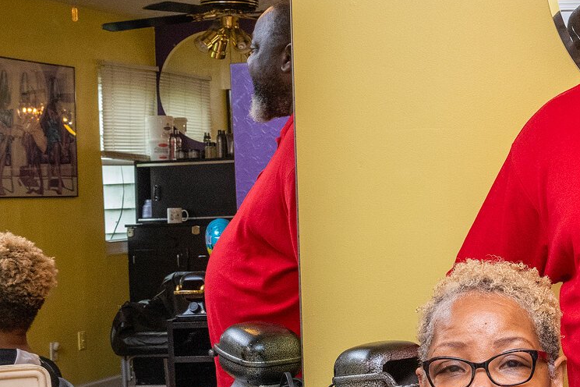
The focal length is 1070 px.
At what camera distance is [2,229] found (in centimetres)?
234

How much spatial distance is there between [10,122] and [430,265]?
3.48 feet

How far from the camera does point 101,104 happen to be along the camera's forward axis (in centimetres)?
245

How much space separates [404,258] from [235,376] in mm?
517

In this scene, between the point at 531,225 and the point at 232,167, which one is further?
the point at 232,167

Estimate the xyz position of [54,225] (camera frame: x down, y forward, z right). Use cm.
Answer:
(7, 240, -51)

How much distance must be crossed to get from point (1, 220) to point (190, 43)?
599 mm

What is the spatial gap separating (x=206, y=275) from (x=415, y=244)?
0.54 meters

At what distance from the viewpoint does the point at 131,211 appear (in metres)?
2.48

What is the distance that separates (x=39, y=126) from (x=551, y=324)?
125 cm

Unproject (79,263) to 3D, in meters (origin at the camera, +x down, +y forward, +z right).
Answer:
(0.16, 2.42, -0.46)

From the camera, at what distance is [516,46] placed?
105 inches

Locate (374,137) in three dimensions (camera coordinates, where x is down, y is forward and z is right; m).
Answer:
(-0.14, 2.71, 0.21)

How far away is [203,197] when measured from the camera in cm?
258

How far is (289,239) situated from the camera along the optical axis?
8.90ft

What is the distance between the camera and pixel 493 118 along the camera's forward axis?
267 cm

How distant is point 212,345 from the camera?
2.59 m

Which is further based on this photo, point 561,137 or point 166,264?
point 166,264

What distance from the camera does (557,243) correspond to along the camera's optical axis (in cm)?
205

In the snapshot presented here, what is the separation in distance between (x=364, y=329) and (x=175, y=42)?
0.85 m
